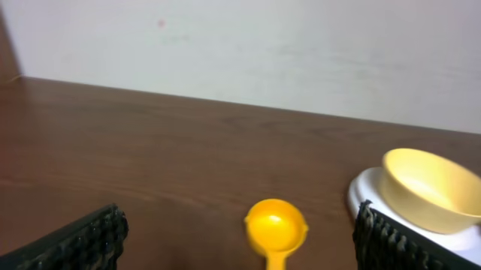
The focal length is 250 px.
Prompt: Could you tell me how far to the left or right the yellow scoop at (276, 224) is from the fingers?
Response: Right: 4.1 cm

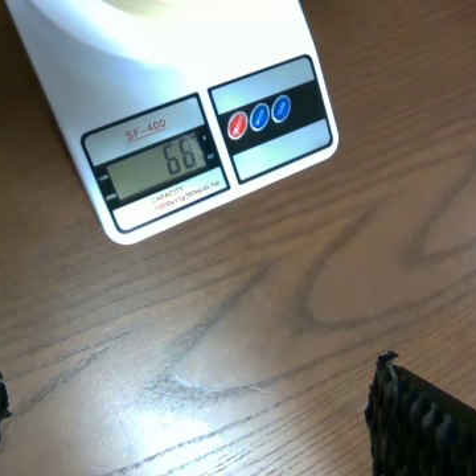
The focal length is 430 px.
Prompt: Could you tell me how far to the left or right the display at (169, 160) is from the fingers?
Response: Left: 1.0 cm

